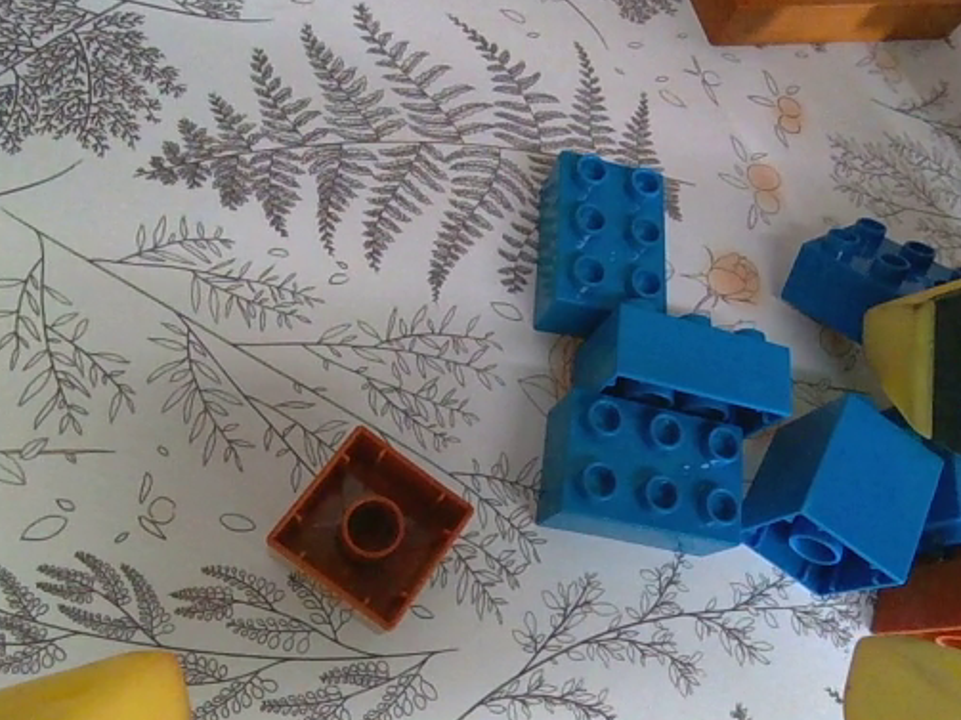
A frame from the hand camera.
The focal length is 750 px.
Trimming the image from the bottom edge upward, which of the orange-brown block at [373, 524] or the blue block at [602, 209] stays visible longer? Answer: the blue block
Which side of the blue block at [602, 209] is the orange-brown block at [373, 524] on, right or left? Answer: left
If the blue block at [602, 209] had been mistakenly moved to exactly where the orange-brown block at [373, 524] is, which way would it need to go back in the image, right or left? Answer: right
